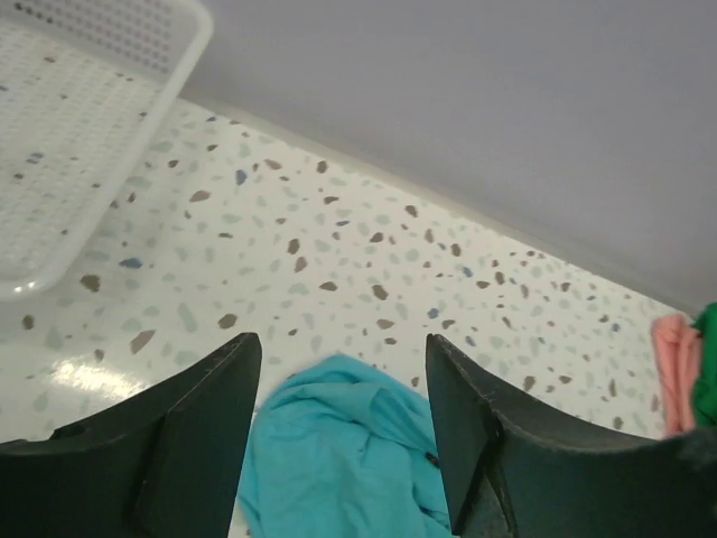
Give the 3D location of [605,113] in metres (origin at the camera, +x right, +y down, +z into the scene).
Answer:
(0.253, -0.168, 0.457)

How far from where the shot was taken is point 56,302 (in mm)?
395

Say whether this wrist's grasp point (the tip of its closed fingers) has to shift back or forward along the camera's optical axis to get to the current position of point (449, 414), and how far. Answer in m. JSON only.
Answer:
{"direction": "back", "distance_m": 0.036}

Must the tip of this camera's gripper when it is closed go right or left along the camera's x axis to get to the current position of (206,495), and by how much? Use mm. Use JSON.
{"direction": "left", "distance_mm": 28}

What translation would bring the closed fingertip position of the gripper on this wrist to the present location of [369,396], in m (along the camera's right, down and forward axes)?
(0.011, 0.085, 0.238)

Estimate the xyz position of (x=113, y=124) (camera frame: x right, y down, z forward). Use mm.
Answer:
(-275, -161, 472)

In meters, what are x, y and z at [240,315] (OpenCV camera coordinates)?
(-0.129, 0.044, 0.448)

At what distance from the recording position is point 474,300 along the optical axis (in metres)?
0.555

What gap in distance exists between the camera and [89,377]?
0.383m

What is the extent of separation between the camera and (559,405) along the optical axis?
54.0 cm

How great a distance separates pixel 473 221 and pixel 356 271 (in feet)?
0.646

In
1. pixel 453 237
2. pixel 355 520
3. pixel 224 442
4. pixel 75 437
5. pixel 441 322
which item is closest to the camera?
pixel 75 437

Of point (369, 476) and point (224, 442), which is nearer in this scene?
point (224, 442)

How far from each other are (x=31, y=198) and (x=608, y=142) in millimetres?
605

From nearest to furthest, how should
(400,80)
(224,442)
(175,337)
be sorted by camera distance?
(224,442) → (175,337) → (400,80)

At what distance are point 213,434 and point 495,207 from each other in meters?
0.582

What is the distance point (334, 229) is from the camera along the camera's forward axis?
1.719ft

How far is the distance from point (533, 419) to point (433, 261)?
0.482 meters

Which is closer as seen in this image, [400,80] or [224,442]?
[224,442]

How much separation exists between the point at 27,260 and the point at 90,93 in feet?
0.663

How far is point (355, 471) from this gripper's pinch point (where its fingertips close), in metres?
0.270

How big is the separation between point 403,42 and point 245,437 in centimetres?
42.5

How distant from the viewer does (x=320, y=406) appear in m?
0.404

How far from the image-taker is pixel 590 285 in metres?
0.637

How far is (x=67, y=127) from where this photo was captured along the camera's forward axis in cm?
45.3

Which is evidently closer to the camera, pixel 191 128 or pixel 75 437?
pixel 75 437

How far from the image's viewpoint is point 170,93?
40.0 centimetres
